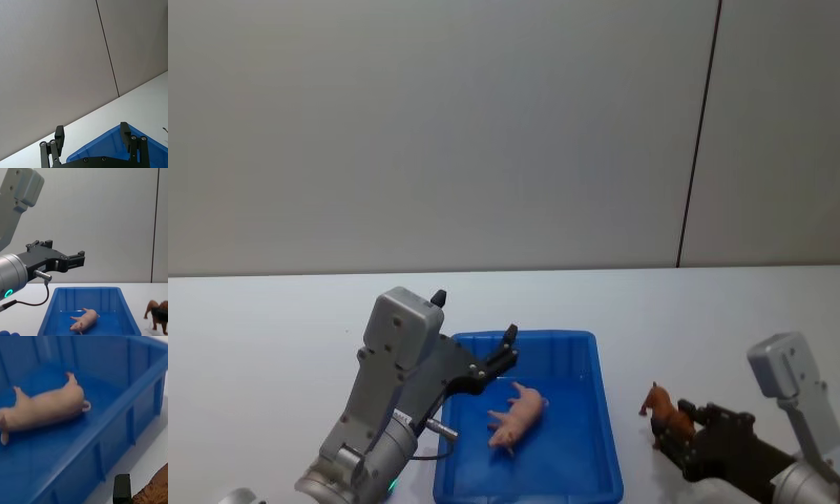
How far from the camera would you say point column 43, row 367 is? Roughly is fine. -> approx. 0.38 metres
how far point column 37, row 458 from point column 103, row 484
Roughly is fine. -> approx. 0.06 metres
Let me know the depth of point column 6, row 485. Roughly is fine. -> approx. 0.28 metres
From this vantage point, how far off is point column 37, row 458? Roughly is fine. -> approx. 0.29 metres
